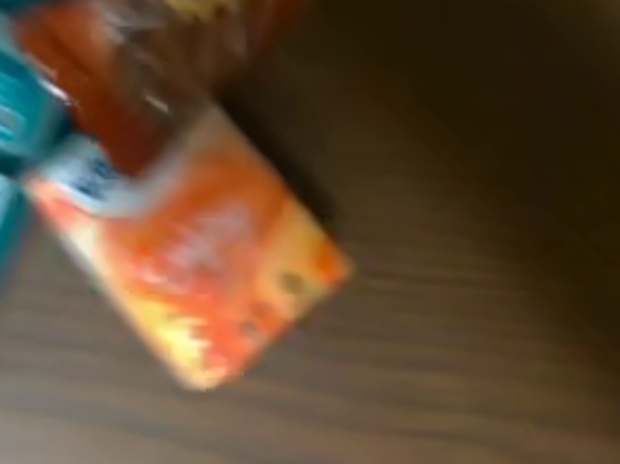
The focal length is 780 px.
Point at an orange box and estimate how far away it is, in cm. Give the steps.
Position in the image: (195, 247)
Endpoints: (107, 298), (268, 163)
Size in the image = √((268 − 107)² + (298 − 163)²) = 210 px
True size ≈ 5.6 cm
Distance = focal length × true size / size in the image = 780 × 5.6 / 210 = 20.8 cm
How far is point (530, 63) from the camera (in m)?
0.256
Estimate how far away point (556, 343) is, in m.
0.249
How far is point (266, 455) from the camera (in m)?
0.229
